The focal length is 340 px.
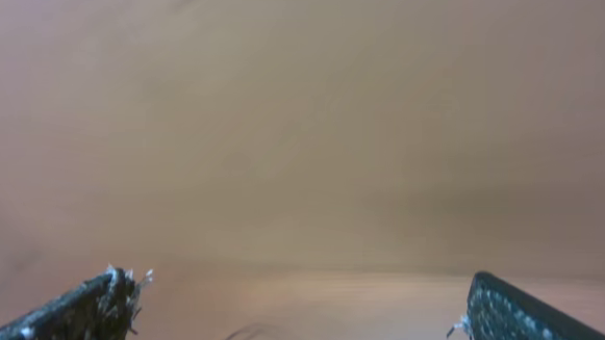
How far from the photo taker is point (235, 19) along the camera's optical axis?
361 millimetres

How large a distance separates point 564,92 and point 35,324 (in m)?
0.430

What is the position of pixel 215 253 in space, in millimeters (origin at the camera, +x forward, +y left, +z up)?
(695, 179, -170)

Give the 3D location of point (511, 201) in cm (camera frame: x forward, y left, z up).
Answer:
(44.2, -27.6, -4.1)

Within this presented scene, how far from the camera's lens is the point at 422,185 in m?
0.458

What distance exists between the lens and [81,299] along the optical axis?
7.4cm

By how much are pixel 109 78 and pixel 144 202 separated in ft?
0.850

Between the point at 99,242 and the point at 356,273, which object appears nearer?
the point at 356,273

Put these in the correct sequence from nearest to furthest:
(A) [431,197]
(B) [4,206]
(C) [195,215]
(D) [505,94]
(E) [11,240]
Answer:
(D) [505,94] < (A) [431,197] < (C) [195,215] < (B) [4,206] < (E) [11,240]

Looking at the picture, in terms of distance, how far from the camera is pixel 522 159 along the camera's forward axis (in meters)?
0.397

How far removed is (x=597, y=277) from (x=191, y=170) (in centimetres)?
64.1

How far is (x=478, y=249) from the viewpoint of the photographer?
1.692 feet

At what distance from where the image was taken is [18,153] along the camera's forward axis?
61.9cm

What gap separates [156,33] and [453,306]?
57.8cm

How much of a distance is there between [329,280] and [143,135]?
0.415m

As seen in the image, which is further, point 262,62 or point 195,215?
point 195,215

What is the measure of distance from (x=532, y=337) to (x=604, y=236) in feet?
1.712

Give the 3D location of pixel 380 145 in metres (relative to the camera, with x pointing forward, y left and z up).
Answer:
(0.429, -0.099, 0.032)

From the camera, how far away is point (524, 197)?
432mm

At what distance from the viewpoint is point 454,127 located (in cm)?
38.9

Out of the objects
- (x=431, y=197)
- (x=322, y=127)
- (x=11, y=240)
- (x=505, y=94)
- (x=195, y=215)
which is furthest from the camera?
(x=11, y=240)

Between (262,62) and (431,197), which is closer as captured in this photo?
(262,62)

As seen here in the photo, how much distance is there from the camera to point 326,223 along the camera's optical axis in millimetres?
555
